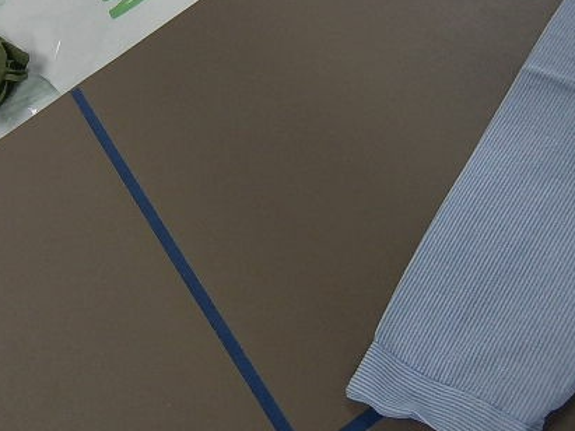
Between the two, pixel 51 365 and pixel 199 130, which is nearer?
pixel 51 365

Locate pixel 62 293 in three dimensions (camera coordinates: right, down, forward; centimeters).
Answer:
(-18.3, 6.3, 52.3)

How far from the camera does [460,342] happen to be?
0.438 metres

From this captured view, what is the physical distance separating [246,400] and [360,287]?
0.368 feet

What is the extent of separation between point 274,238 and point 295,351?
0.289 feet

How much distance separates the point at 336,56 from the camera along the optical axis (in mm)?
557

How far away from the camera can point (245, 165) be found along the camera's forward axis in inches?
21.00

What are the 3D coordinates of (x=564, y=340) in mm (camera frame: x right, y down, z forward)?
(173, 78, 422)

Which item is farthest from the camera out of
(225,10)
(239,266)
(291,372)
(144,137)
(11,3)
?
(11,3)

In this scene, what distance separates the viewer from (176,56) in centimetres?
59.8

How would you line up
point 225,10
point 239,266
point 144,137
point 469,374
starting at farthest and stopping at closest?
point 225,10 → point 144,137 → point 239,266 → point 469,374

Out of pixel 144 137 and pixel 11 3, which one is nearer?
pixel 144 137

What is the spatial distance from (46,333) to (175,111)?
0.711ft

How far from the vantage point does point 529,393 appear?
0.411 meters

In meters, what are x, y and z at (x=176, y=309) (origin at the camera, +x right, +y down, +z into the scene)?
(-0.084, 0.072, 0.495)

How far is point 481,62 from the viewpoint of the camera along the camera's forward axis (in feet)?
1.716

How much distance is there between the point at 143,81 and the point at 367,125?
216 millimetres

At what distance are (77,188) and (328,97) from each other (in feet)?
0.759

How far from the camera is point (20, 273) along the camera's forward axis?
0.540 metres

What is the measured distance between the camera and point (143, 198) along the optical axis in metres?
0.543

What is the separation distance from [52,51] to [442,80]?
49.5 cm

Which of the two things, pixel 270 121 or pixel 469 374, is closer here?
pixel 469 374

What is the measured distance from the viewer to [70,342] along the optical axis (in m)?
0.504
